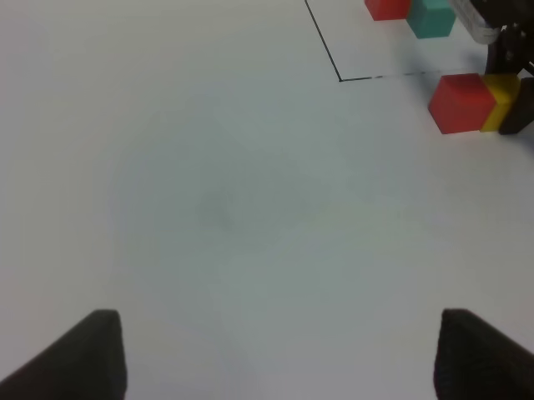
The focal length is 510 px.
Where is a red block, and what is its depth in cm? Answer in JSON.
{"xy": [462, 103], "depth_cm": 47.6}
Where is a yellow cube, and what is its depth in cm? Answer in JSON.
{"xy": [505, 85], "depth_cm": 47.8}
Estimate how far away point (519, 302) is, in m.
0.390
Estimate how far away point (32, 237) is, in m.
0.410
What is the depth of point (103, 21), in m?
0.584
